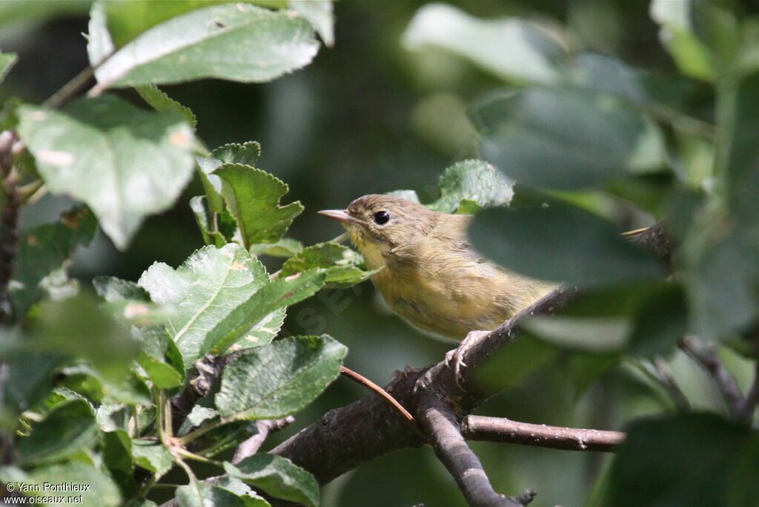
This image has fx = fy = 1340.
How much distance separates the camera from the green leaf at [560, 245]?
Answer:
About 320 mm.
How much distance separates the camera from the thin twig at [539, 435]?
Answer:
About 494 mm.
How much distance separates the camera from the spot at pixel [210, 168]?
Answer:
About 485 mm.
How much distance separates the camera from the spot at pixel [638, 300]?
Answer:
About 316 mm.
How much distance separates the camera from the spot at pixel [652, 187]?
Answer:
About 319 mm.
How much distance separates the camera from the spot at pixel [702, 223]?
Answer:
About 309 mm.
